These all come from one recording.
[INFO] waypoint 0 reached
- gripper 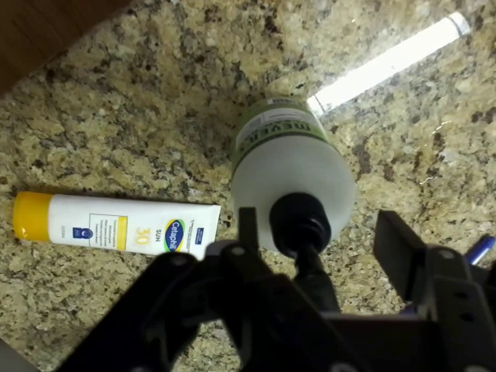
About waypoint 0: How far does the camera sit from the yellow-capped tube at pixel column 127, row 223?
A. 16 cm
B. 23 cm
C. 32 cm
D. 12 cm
C. 32 cm
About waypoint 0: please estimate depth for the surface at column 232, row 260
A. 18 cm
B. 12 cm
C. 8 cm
B. 12 cm
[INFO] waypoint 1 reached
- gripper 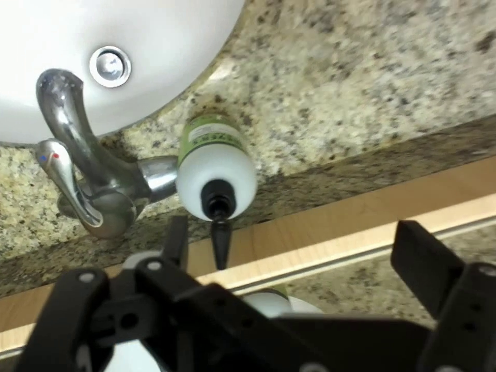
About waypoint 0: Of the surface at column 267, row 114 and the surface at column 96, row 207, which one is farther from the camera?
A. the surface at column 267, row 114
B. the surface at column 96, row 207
B. the surface at column 96, row 207
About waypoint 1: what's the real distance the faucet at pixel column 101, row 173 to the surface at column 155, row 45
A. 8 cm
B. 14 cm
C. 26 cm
B. 14 cm
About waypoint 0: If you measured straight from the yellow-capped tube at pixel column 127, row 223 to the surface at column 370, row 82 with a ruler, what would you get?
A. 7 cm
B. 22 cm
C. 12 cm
B. 22 cm
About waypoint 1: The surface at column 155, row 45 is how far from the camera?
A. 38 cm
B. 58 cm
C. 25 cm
A. 38 cm
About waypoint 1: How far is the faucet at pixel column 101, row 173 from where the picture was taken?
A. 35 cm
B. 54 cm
A. 35 cm
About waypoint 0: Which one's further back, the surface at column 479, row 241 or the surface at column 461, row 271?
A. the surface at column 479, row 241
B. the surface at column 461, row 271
A. the surface at column 479, row 241
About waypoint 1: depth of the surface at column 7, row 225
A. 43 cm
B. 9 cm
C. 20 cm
A. 43 cm
